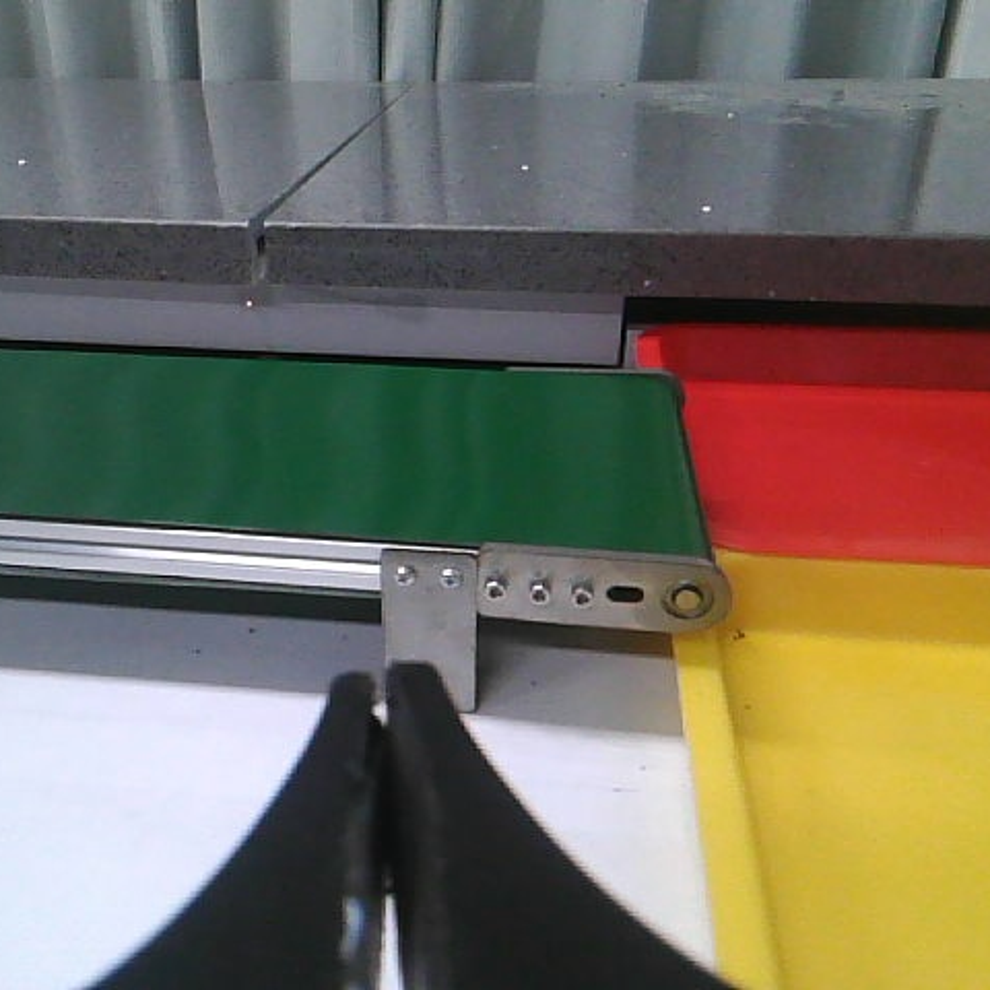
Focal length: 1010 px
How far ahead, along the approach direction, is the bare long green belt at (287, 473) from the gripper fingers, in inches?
10.5 in.

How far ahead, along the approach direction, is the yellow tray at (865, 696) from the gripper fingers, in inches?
8.7 in.

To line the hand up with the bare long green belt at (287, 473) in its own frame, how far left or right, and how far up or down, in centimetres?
Left by 3.8 cm, down by 6.6 cm.

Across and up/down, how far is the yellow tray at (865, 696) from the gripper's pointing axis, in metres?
Right by 0.172 m, down by 0.134 m.

